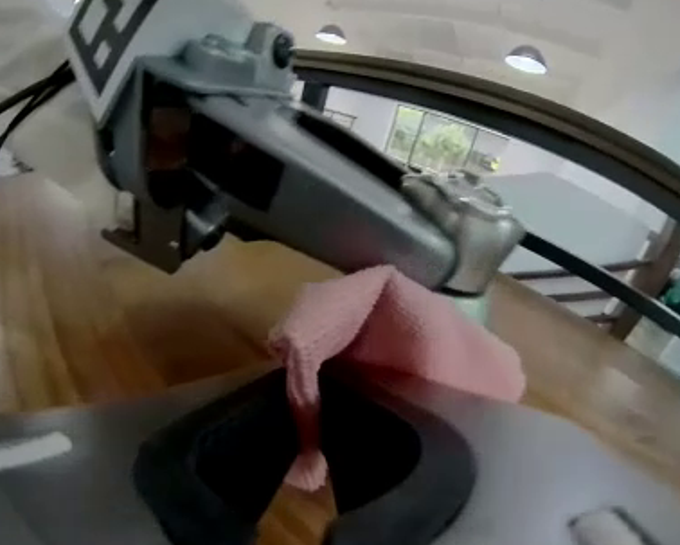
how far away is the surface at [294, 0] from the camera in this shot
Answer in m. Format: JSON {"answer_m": 4.079}
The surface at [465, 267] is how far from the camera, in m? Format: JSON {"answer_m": 0.093}
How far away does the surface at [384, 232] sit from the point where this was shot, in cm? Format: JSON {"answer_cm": 8.4}
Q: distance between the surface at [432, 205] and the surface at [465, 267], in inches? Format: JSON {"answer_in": 1.0}
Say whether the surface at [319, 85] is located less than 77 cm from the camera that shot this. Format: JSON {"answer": true}
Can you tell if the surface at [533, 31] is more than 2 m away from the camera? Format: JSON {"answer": true}
